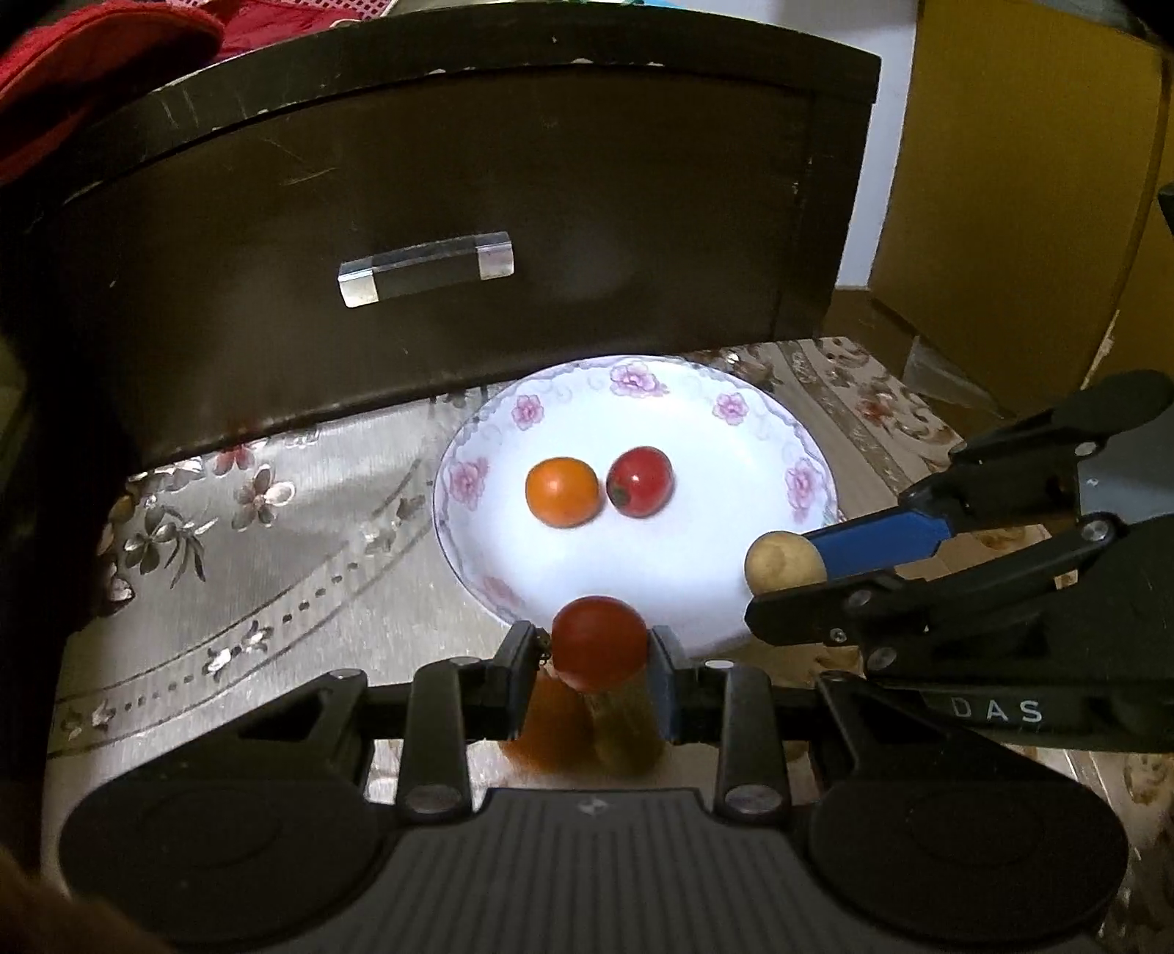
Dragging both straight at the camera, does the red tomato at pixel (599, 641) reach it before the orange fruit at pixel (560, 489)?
Yes
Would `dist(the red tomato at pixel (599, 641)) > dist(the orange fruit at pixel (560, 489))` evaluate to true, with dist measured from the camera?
No
